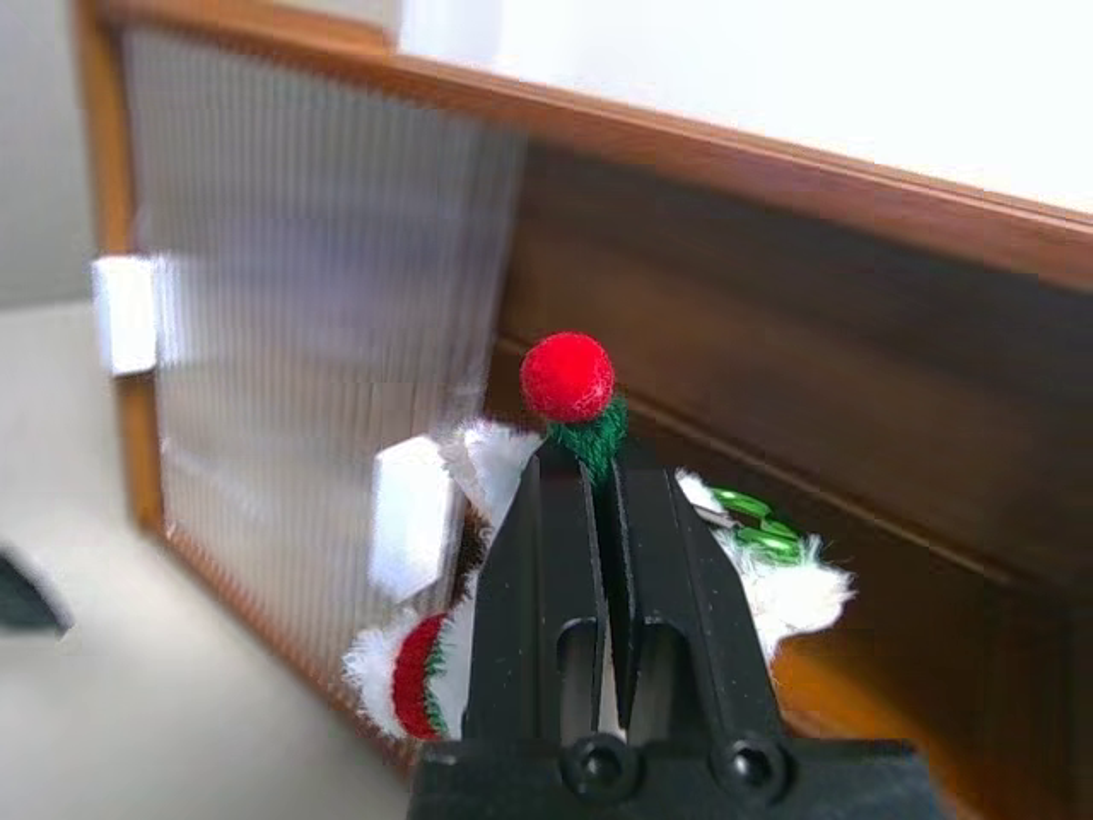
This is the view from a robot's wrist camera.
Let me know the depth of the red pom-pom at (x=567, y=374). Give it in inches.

That's 4 in.

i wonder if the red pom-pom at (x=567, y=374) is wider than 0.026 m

no

